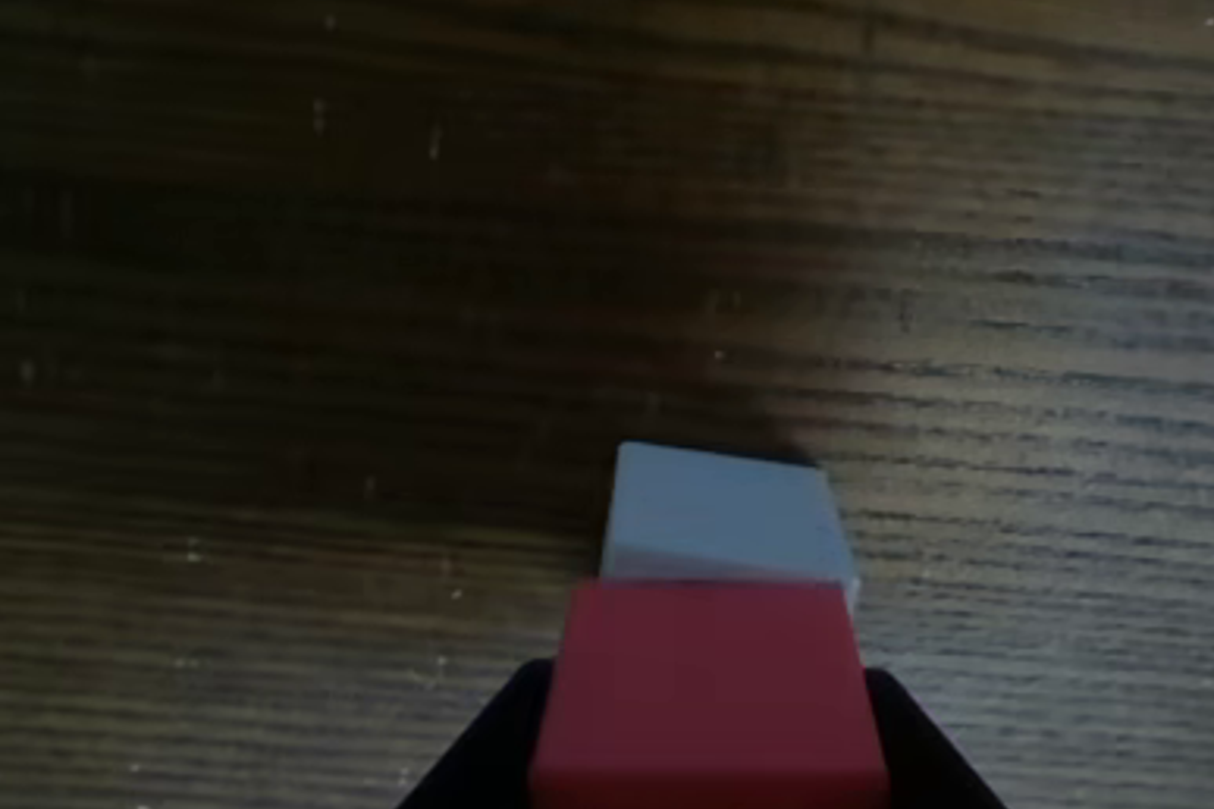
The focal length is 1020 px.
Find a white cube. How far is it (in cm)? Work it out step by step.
Location: (723, 518)
Opposite edges: (610, 509), (844, 535)
Size in the image = √((844 − 610)² + (535 − 509)²) = 235 px
Physical size ≈ 2.5 cm
Depth = focal length × physical size / size in the image = 1020 × 2.5 / 235 = 10.9 cm
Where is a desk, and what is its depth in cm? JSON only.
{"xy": [86, 161], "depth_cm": 11.4}
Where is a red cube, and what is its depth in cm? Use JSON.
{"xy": [713, 710], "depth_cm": 7.9}
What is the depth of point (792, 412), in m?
0.125
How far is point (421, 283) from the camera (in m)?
0.119
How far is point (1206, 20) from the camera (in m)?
0.113
